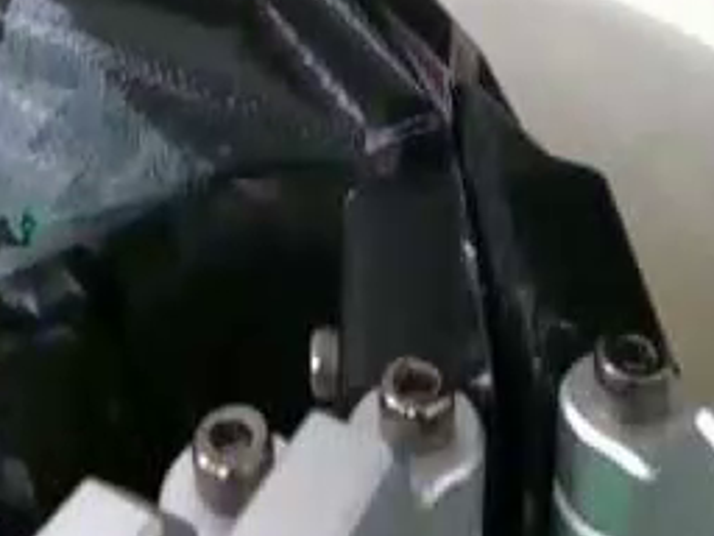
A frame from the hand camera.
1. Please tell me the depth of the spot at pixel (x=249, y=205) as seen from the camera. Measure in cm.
The camera is 12.8 centimetres from the spot at pixel (x=249, y=205).
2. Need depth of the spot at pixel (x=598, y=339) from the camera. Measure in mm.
I'd say 93 millimetres.
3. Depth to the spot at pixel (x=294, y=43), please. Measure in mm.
The camera is 127 millimetres from the spot at pixel (x=294, y=43).
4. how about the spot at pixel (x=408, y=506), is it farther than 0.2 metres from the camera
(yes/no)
no
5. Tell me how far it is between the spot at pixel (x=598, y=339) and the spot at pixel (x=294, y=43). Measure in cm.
roughly 5.6 centimetres
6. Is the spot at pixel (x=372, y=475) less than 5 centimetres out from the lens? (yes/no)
no
